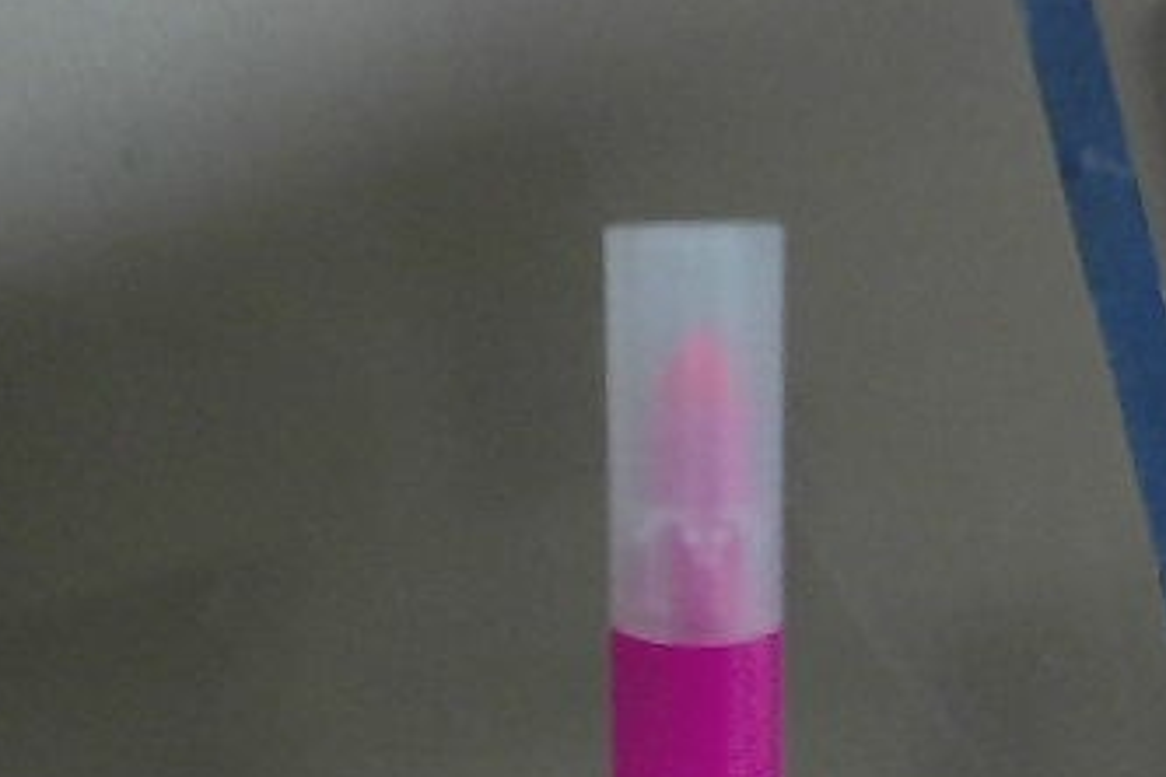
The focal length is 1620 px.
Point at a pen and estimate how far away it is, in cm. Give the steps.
Location: (695, 292)
Edge pixels: (614, 775), (779, 775)
Size in the image = 779 - 614 = 165 px
True size ≈ 1.5 cm
Distance from the camera = focal length * true size / size in the image = 1620 * 1.5 / 165 = 14.7 cm
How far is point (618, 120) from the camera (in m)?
0.198
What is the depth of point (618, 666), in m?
0.154
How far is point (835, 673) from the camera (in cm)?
21.1
